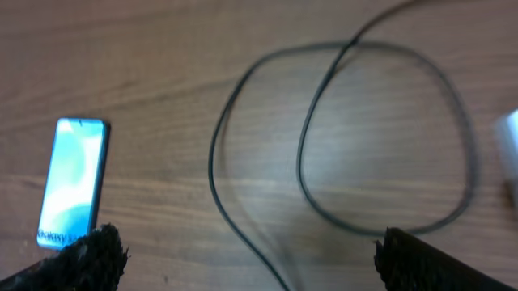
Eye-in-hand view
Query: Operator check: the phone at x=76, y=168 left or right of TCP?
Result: left
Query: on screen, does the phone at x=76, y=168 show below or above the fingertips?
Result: above
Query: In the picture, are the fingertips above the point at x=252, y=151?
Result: no
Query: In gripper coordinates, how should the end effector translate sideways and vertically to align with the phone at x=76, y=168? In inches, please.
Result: 8.9 left, 3.6 down
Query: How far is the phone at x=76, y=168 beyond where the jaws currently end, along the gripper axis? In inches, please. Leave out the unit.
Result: 8.3
